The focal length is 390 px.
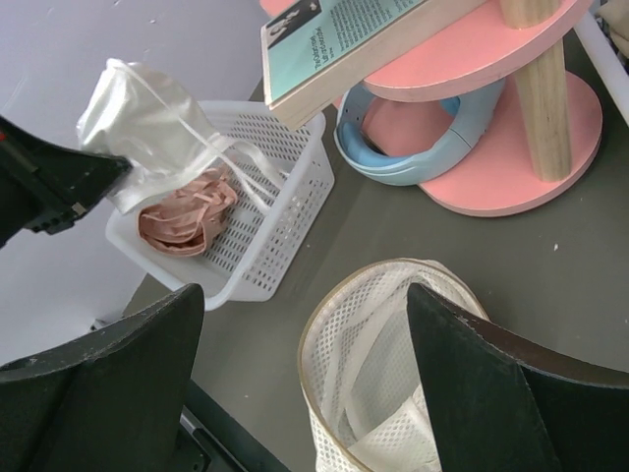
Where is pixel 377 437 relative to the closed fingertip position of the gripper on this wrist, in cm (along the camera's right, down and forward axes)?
(5.2, 13.0, 14.1)

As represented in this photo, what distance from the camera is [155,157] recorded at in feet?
1.30

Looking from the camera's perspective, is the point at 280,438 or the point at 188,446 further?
the point at 188,446

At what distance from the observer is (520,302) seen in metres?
0.34

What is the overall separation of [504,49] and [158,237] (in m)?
0.52

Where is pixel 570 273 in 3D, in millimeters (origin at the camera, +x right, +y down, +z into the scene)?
(220, 30, 328)

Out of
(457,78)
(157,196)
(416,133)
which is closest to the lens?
(457,78)

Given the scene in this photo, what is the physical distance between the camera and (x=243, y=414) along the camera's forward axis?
1.467 ft

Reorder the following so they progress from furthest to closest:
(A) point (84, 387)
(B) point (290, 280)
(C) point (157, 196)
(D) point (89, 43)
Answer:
(D) point (89, 43) → (B) point (290, 280) → (C) point (157, 196) → (A) point (84, 387)

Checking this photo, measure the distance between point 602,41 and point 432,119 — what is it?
17.4cm

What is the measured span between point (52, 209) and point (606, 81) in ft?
1.43

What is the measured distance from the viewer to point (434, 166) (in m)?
0.39

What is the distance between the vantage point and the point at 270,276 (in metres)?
0.47

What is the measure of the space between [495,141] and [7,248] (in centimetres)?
70.8

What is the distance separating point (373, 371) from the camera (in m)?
0.38

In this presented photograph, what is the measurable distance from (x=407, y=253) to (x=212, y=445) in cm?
32.1

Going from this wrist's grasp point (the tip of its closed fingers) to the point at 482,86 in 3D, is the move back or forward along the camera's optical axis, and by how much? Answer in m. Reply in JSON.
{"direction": "forward", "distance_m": 0.091}

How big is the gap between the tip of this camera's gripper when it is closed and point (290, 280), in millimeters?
350

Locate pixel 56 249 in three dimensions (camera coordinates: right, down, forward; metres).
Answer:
(-0.437, 0.017, 0.645)

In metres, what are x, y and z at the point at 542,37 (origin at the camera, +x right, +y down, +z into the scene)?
(0.132, -0.116, 0.220)

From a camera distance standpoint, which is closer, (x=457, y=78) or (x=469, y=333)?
(x=469, y=333)

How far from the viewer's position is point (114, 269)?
2.362 feet

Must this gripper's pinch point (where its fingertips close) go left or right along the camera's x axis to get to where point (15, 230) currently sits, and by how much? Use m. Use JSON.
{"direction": "left", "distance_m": 0.231}

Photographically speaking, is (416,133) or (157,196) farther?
(416,133)

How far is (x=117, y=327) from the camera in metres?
0.10

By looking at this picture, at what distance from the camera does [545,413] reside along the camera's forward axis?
0.06 m

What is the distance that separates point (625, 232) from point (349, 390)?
0.27 m
